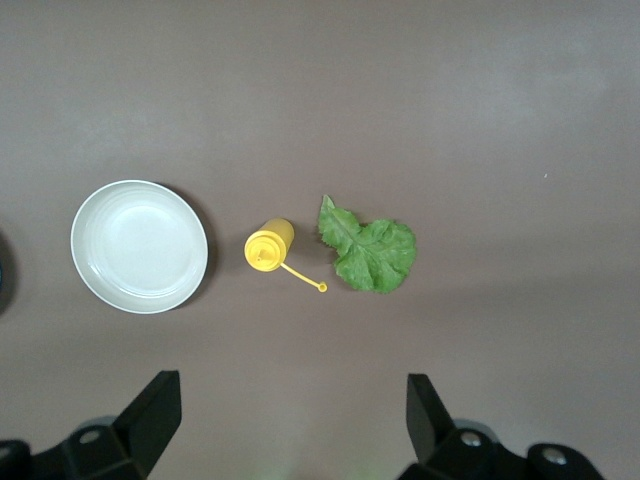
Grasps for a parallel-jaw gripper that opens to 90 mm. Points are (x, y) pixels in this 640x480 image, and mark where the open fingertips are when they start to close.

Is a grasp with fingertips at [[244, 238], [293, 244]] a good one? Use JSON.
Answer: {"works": true}

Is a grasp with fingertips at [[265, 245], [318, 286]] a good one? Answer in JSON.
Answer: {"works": false, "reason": "finger_hits_object"}

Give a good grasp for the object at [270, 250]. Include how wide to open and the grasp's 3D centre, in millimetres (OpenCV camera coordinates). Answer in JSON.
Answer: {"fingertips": [[243, 230], [291, 262]], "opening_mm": 67, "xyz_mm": [-64, 6, 456]}

